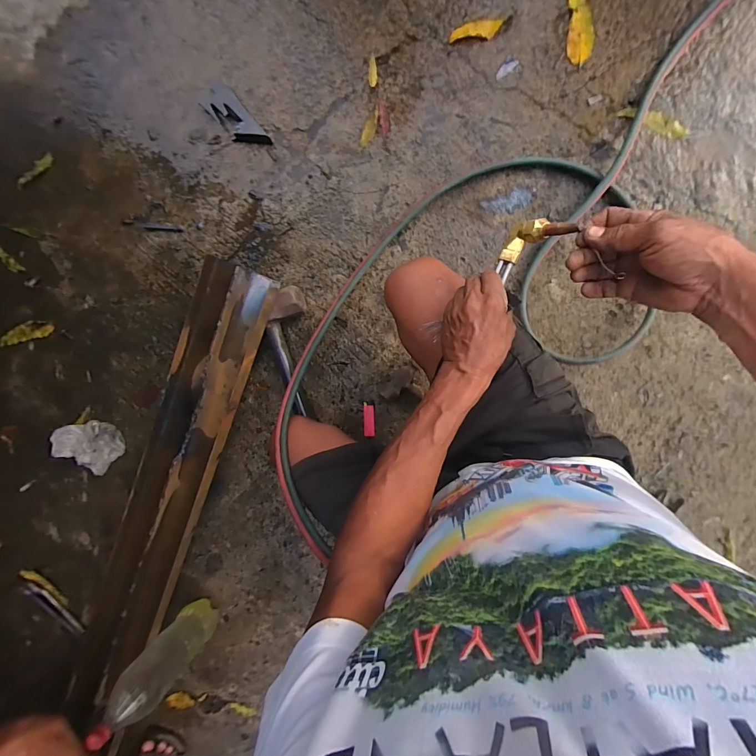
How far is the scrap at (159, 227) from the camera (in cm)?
80.8
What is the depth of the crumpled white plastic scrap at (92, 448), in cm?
83.9
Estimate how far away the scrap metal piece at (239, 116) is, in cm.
76.2
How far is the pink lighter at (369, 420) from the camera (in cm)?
76.7
